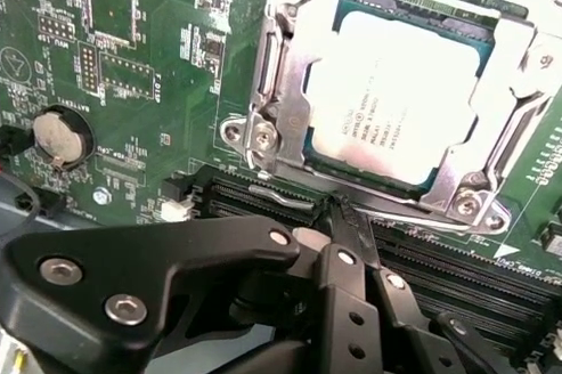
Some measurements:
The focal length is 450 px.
1. The cpu at (397, 92) — how wide is it in reality? Round it.
5 cm
2. How far away from the viewer does the green motherboard at (141, 111) sit? Round it.
16 cm
3. How far off is the cpu at (397, 92) from whoever took this picture? Round it.
13 cm
